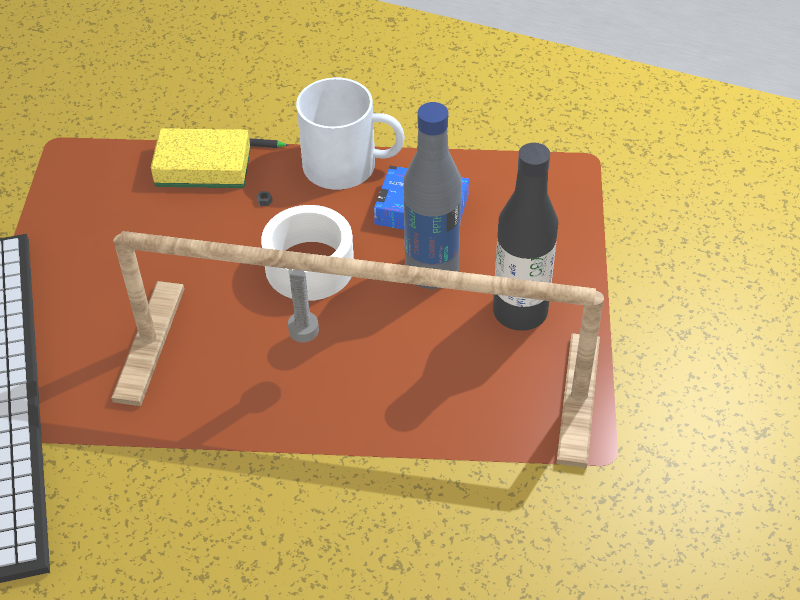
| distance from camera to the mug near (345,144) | 146 cm |
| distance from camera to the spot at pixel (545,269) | 131 cm |
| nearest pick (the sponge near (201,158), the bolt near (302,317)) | The bolt |
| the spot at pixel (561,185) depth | 152 cm |
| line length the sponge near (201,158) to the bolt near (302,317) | 33 cm |
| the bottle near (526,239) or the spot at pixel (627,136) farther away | The spot at pixel (627,136) |
